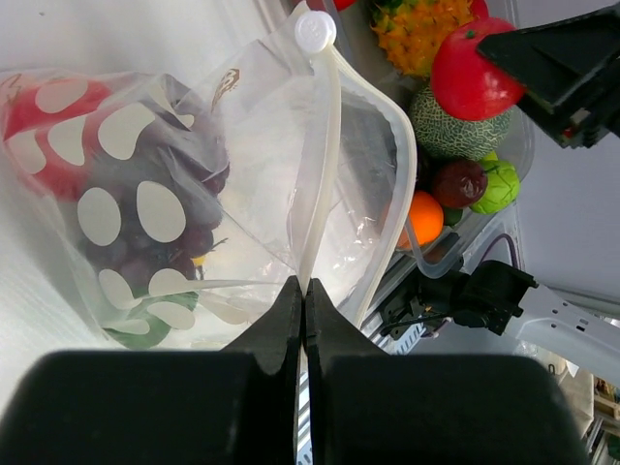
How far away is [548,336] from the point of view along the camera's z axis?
17.16 inches

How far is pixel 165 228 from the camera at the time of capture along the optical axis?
0.725 feet

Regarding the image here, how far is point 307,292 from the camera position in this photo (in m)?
0.12

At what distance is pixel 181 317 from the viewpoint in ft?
0.81

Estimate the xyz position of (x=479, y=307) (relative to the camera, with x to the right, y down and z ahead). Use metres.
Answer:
(0.217, 0.093, 0.487)

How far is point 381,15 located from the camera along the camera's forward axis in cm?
40.2

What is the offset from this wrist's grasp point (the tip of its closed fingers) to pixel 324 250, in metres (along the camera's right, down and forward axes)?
(0.017, -0.002, 0.306)

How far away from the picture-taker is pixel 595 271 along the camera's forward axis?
0.71 m

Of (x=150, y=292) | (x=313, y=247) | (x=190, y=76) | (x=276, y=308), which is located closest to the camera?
(x=276, y=308)

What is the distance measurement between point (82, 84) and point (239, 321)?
192 millimetres

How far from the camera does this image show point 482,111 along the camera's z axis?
308 millimetres

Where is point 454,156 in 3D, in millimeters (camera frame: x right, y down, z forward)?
(172, -96, 452)

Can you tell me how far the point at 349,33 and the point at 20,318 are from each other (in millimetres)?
418

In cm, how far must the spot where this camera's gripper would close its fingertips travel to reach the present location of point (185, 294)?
11.7

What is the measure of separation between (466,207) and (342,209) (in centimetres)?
15.6

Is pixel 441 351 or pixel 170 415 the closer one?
pixel 170 415

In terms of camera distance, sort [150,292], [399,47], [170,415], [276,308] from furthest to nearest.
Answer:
1. [399,47]
2. [150,292]
3. [276,308]
4. [170,415]

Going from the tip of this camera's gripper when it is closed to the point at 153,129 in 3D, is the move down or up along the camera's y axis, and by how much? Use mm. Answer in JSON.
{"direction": "up", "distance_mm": 81}

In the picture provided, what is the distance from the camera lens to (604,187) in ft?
2.03

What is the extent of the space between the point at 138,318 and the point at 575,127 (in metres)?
0.34

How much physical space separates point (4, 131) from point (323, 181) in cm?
23.7

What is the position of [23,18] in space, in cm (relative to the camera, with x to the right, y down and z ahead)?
(-19.7, -14.9, 25.7)

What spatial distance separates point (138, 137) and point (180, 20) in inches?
6.46

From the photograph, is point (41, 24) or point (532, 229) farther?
point (532, 229)

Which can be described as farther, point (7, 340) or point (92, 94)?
point (7, 340)

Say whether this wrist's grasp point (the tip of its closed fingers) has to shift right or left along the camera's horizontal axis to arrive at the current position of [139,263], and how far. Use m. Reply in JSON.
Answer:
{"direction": "left", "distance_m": 0.102}

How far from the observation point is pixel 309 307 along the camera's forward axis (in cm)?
10.9
